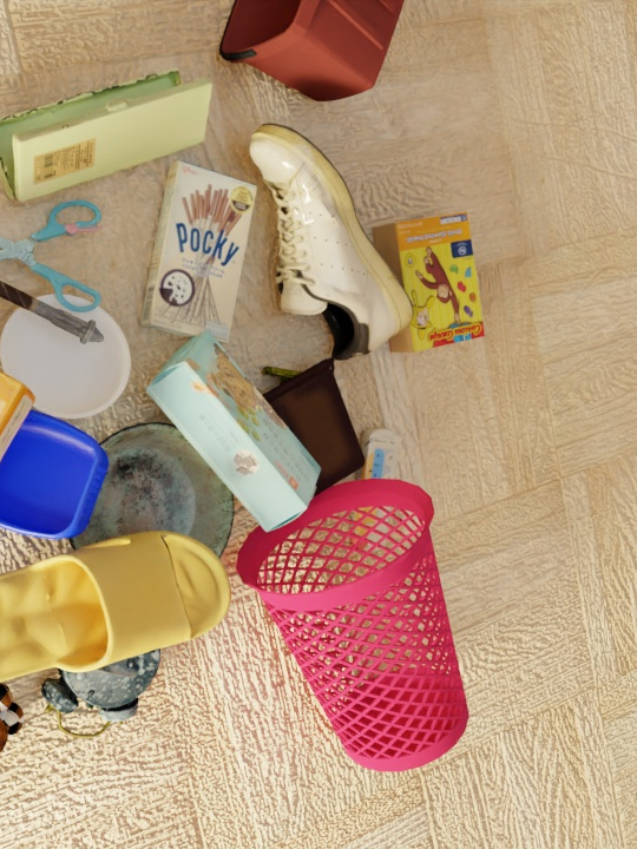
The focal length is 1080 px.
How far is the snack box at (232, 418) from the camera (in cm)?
96.0
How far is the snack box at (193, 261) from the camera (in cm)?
97.9
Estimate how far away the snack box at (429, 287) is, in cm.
108.4
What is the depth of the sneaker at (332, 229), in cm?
100.1
